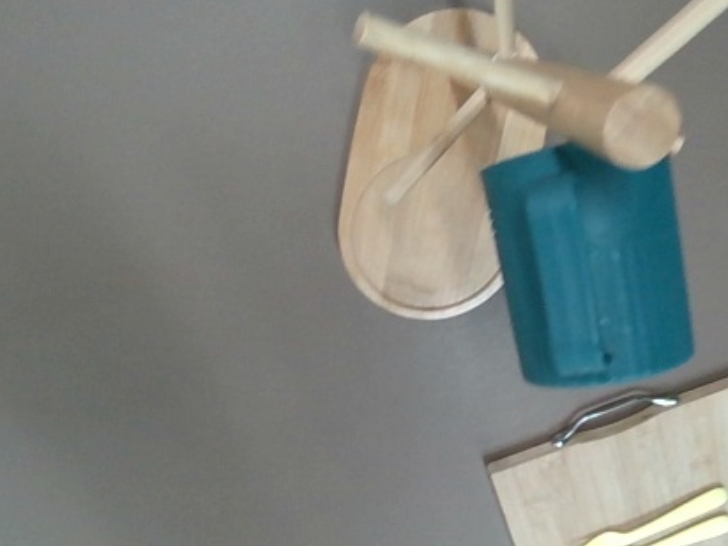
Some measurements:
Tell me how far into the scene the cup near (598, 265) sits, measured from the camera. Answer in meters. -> 0.247m
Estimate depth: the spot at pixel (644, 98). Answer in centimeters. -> 20.0cm
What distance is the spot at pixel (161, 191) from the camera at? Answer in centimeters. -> 49.3cm
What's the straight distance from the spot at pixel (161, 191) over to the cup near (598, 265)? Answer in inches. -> 13.3in
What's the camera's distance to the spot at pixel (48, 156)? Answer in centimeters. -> 48.1cm
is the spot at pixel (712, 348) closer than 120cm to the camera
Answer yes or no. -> yes
